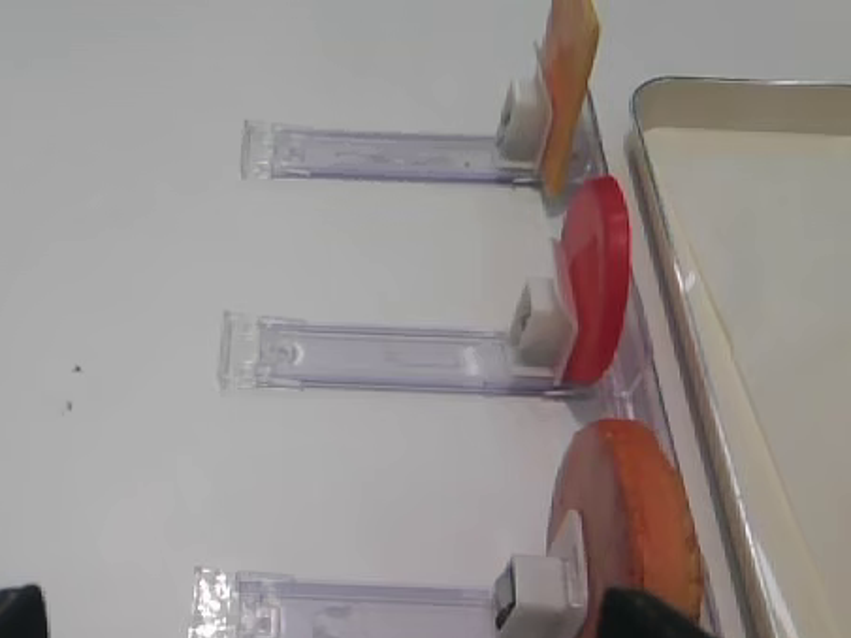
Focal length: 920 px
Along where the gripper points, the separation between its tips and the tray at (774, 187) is 37.8 cm.
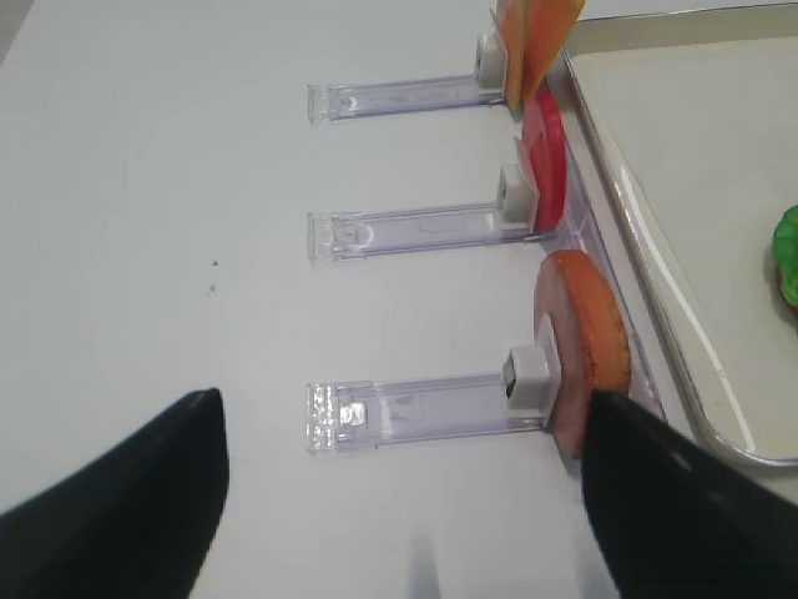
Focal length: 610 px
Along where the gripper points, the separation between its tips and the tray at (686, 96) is 37.4 cm.
